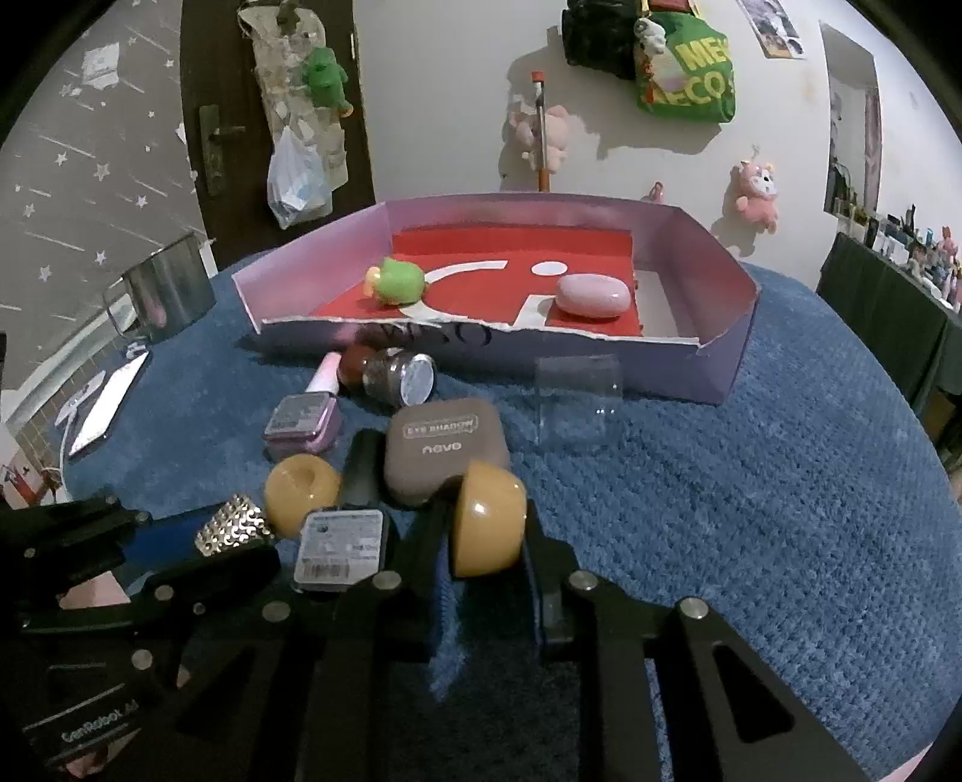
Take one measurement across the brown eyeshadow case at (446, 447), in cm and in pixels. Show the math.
Actual size: about 4.7 cm
Opposite edges: (384, 463), (503, 434)
Apparent size = sqrt((503 - 384)^2 + (463 - 434)^2) = 122 px
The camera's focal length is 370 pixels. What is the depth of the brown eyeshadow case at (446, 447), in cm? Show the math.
Depth = focal length * actual size / apparent size = 370 * 4.7 / 122 = 14.3 cm
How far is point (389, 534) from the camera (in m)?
0.113
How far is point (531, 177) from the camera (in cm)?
107.9
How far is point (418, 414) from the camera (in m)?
0.155
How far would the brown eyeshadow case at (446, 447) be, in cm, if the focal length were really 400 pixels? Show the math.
Depth = focal length * actual size / apparent size = 400 * 4.7 / 122 = 15.4 cm
